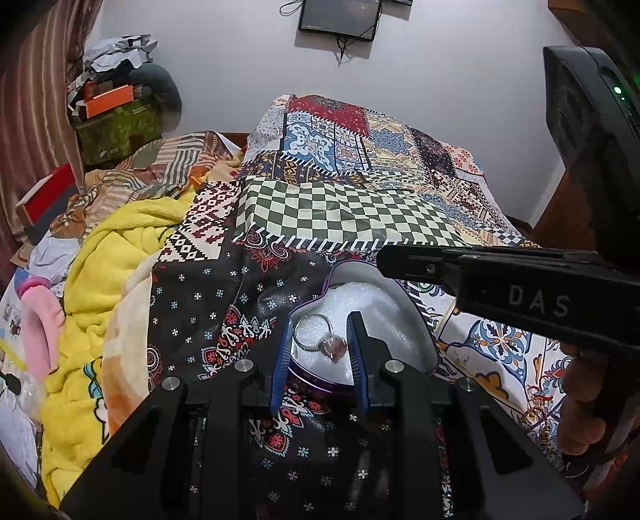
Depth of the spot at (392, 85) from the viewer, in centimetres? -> Approximately 112cm.
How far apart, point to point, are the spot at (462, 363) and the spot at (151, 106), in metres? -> It comes to 1.70m.
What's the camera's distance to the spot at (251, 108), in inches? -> Looks like 48in.
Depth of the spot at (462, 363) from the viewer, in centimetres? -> About 16cm.
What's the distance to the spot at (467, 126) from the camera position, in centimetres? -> It's roughly 124cm from the lens.
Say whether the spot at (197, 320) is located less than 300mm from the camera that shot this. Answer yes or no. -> Yes.
